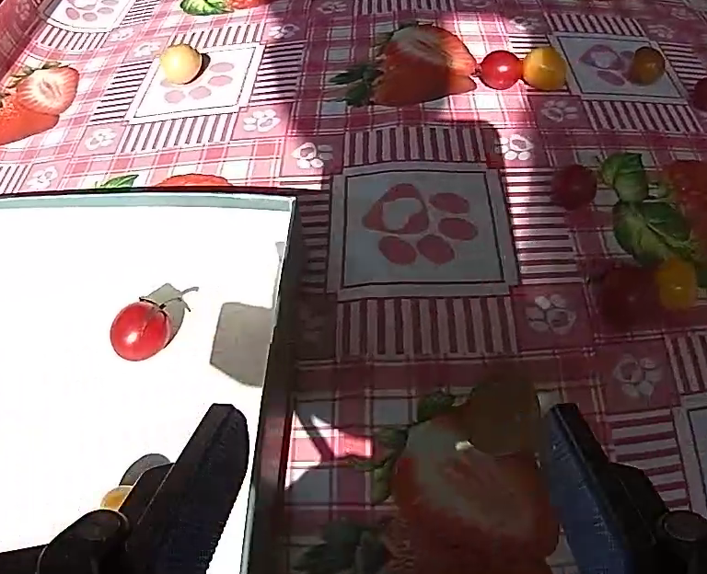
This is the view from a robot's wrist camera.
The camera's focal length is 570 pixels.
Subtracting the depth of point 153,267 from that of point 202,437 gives -13 centimeters.
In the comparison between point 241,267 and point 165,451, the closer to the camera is point 165,451.
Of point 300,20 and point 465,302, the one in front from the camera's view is point 465,302.
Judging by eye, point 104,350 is 21 centimeters from the camera.
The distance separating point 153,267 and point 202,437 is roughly 15 centimeters.
